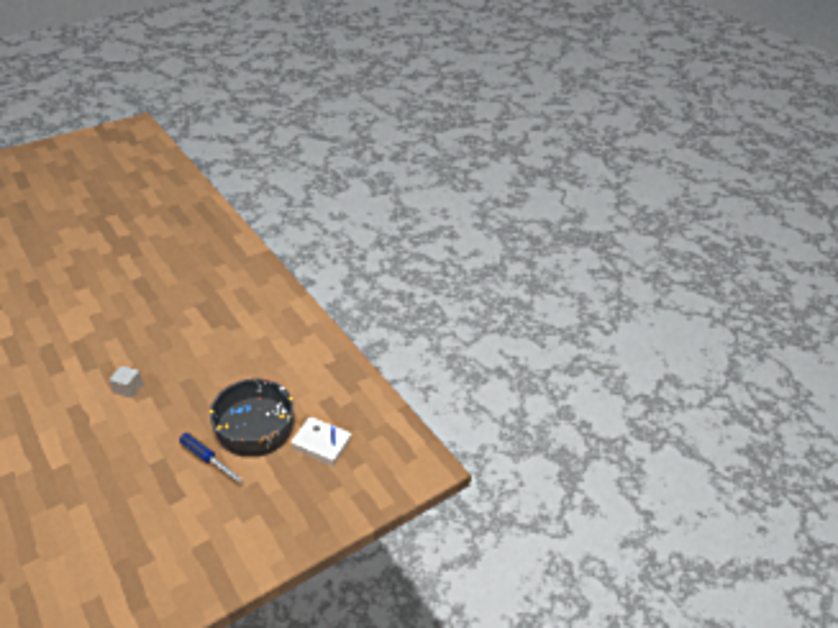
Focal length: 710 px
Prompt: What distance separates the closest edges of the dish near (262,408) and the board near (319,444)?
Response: approximately 12 mm

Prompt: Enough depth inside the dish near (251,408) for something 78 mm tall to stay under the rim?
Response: nope

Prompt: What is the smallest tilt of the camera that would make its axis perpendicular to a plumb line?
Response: approximately 42°

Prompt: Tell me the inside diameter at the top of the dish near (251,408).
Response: approximately 112 mm

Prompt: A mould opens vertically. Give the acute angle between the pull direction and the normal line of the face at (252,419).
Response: approximately 0°

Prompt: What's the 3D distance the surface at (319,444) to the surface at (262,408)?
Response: approximately 117 mm

